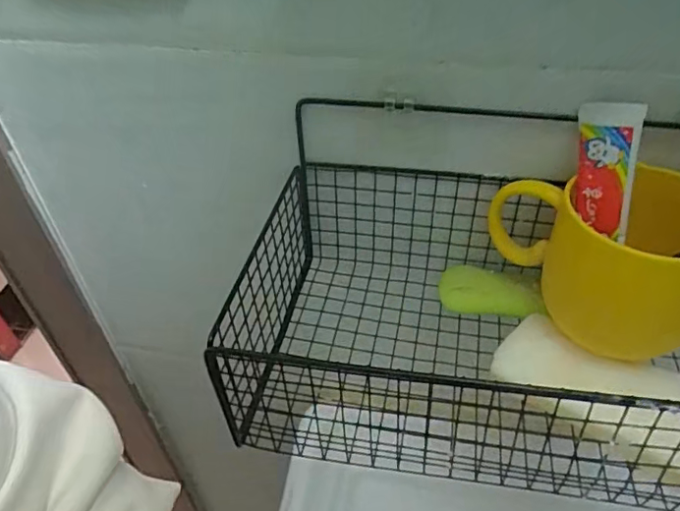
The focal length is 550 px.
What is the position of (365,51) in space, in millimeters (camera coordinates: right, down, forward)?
(15, -119, 316)

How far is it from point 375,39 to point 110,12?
153 mm

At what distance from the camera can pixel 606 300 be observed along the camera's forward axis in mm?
282

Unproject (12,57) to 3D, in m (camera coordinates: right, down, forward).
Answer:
(-0.203, -0.123, 0.343)

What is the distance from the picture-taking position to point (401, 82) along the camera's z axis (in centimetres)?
31.2

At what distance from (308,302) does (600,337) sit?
0.599 feet

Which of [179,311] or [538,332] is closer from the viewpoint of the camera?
[538,332]

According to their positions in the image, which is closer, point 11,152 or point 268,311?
point 268,311

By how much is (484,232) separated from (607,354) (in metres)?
0.107

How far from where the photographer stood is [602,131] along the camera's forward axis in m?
0.280

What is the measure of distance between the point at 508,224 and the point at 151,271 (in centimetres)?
29.5

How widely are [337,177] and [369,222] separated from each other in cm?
4.2

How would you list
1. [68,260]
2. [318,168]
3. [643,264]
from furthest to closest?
[68,260]
[318,168]
[643,264]

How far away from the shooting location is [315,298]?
1.239 feet

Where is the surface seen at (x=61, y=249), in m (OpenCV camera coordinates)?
(-0.225, -0.005, 0.449)

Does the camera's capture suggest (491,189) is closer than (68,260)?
Yes

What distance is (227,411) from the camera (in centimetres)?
27.3

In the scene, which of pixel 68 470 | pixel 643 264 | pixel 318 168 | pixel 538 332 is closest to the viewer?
pixel 643 264

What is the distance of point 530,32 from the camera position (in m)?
0.290

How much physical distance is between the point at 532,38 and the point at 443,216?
0.399ft

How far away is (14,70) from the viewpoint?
0.345 metres

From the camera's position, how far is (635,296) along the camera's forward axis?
0.270 m

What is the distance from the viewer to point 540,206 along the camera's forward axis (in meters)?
0.343
